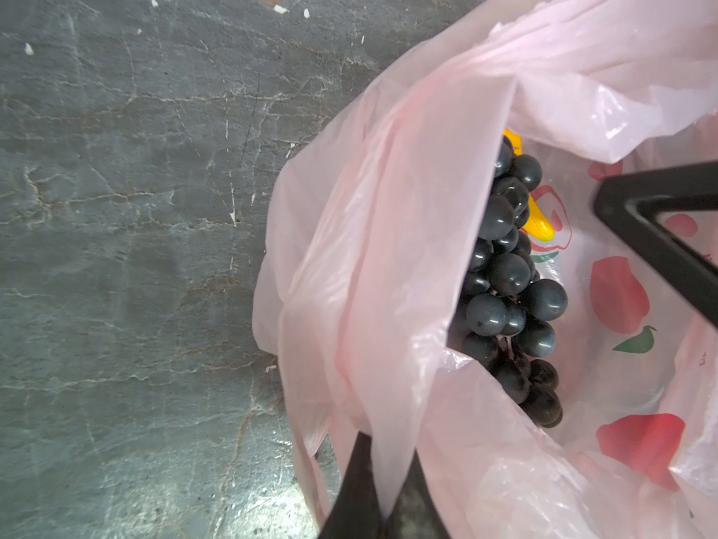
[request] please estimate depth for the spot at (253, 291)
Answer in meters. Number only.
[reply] 0.148
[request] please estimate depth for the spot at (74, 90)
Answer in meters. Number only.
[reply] 0.139
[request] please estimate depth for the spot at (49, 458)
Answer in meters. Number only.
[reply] 0.125
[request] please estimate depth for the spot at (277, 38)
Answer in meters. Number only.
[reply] 0.165
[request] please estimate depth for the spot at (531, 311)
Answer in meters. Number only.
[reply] 0.149
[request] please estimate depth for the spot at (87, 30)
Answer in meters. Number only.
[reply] 0.142
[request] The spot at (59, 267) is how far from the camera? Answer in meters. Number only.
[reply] 0.131
